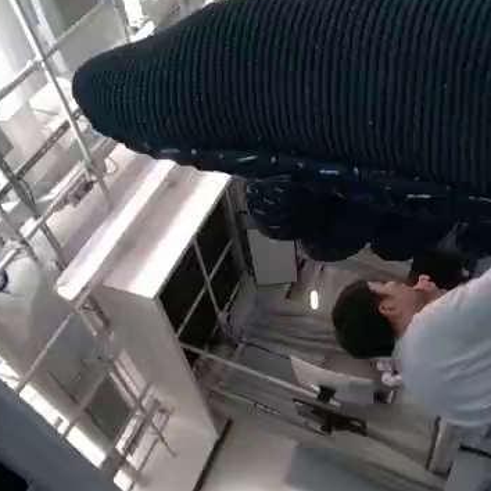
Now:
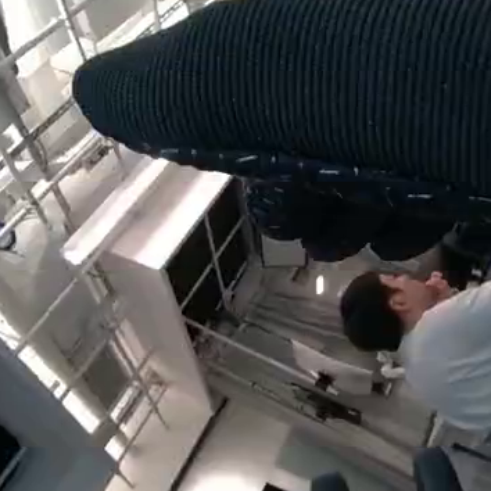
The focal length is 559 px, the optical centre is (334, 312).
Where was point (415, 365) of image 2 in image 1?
[410, 367]
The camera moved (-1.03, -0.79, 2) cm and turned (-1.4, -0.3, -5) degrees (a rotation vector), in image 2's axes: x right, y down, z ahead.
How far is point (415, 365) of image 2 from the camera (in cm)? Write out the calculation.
Match in image 1: (410, 367)
Lens distortion: small
Without the rotation = (410, 367) rotated by (1.4, 0.3, 5) degrees = (408, 360)
Disparity in x = 408 - 415 = -7 px, too small to triangulate
Depth by eye: about 117.1 cm
